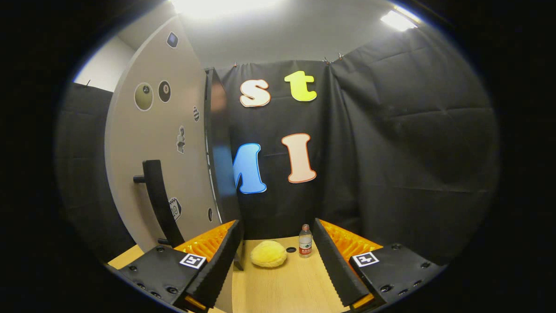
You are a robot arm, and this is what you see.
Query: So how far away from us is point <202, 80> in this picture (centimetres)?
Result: 40.6 cm.
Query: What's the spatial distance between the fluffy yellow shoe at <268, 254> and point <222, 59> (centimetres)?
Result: 147.3 cm.
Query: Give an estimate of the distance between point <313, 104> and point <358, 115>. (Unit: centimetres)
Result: 29.6 cm.
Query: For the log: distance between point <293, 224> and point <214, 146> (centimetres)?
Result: 72.0 cm.
